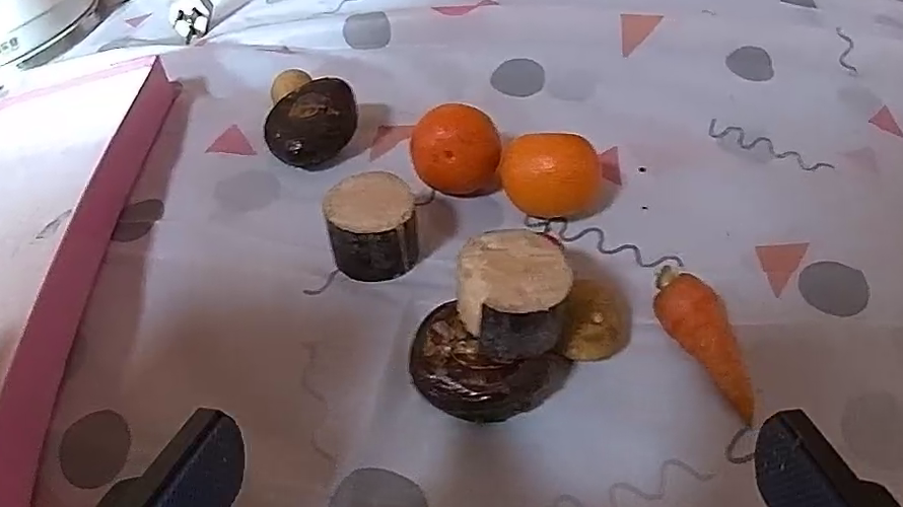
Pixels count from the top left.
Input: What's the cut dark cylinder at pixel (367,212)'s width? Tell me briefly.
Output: It measures about 3.3 centimetres.
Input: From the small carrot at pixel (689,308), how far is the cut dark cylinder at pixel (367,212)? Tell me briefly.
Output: I'd say 12.1 centimetres.
